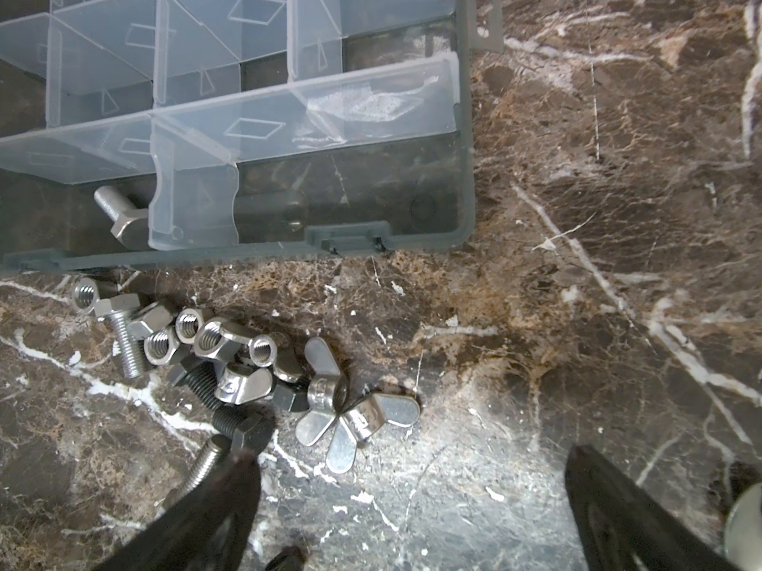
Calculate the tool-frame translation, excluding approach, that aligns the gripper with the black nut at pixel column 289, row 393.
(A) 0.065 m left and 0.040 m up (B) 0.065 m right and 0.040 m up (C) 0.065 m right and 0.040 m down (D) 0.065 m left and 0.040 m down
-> D
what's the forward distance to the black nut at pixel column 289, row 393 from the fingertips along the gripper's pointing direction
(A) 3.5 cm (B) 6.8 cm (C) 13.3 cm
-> B
